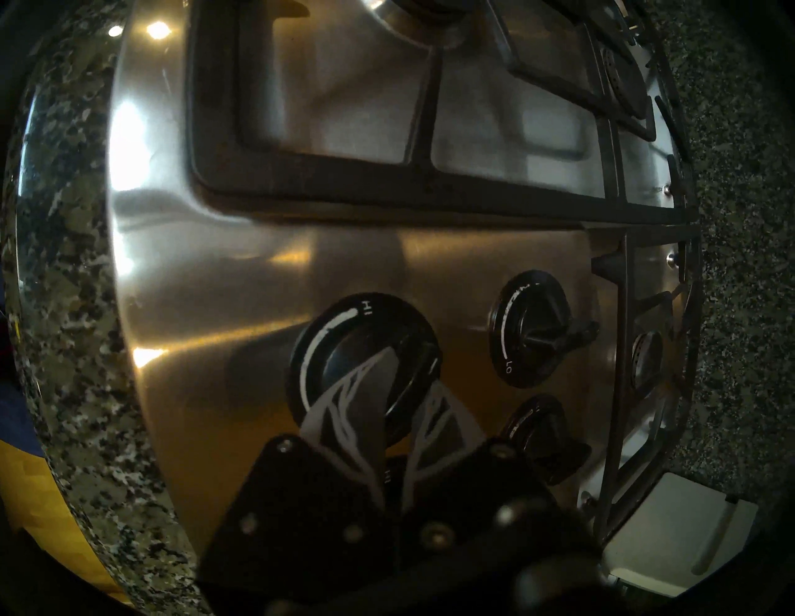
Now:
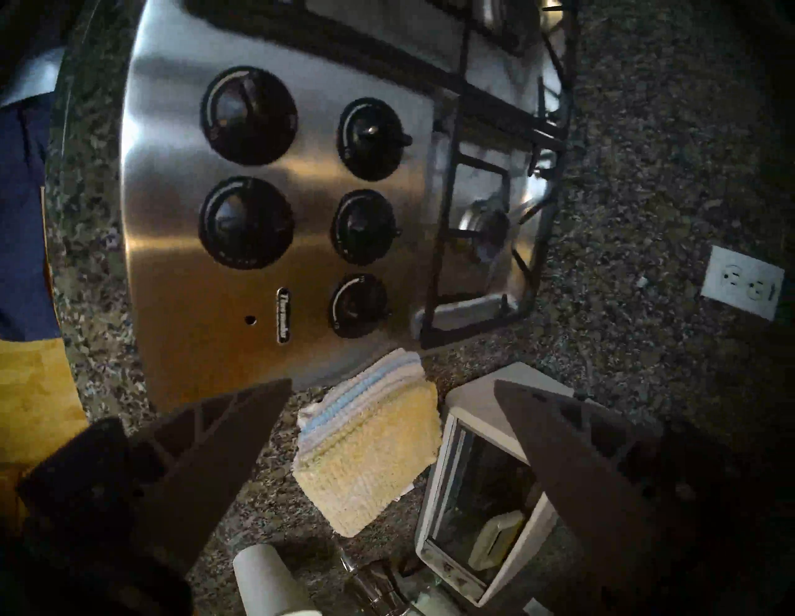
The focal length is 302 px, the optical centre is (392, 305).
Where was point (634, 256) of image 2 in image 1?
[779, 337]
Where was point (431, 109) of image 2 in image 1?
[587, 249]
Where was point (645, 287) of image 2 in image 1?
[789, 370]
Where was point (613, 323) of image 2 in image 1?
[763, 415]
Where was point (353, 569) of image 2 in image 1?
out of view
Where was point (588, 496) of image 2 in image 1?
on the gripper
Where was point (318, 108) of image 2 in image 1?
[463, 319]
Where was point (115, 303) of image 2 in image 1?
out of view
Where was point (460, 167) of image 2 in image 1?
[631, 316]
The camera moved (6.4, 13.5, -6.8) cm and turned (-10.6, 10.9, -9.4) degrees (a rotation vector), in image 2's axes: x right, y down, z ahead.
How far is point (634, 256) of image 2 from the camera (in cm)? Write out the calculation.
Match in image 1: (779, 337)
Lens distortion: too large to triangulate
Depth ≈ 40.0 cm
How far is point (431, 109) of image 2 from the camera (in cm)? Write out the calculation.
Match in image 1: (587, 249)
Lens distortion: too large to triangulate
Depth ≈ 27.7 cm
